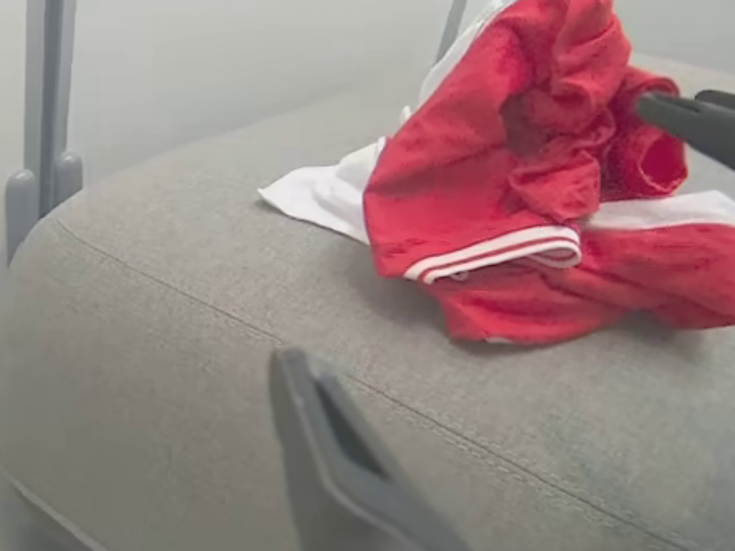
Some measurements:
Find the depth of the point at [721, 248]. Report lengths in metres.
0.450 m
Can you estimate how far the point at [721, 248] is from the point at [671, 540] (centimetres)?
14.7 cm
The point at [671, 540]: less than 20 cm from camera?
nope
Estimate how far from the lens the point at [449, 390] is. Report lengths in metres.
0.436 m
